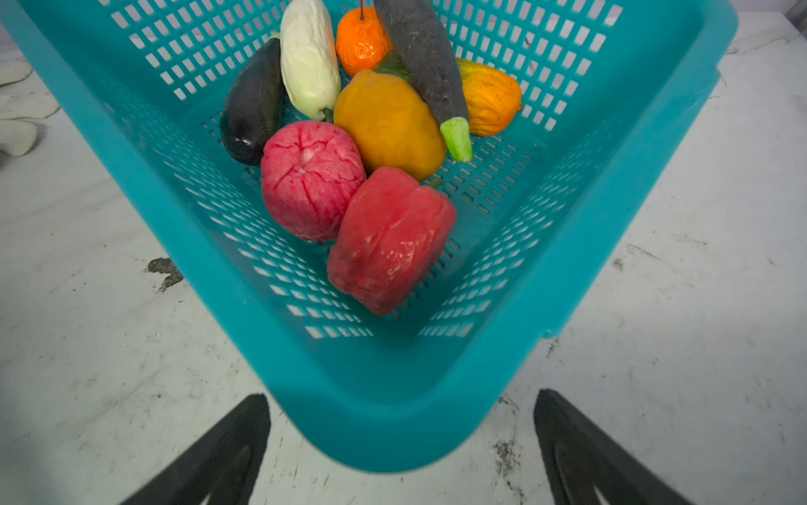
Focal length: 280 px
Please say if the dark eggplant at (x=251, y=104) is on the left or right of the tool. Tell me briefly.
Answer:
From what I can see, left.
What is the remaining forward travel for the fingers to reach the yellow-orange pepper at (x=389, y=122)? Tell me briefly.
Answer:
The yellow-orange pepper at (x=389, y=122) is 13.4cm ahead.
What lateral correction lines the TCP up with the yellow-orange pepper at (x=389, y=122)? Tell me briefly.
Answer:
0.4cm left.
need to line up on the red pepper at (x=389, y=240), how much each way
Tell me briefly.
Answer:
Move the gripper 0.3cm left and 2.5cm up.
After going 11cm forward, am I still short of the red pepper at (x=389, y=240)? True or false?
Answer:
False.
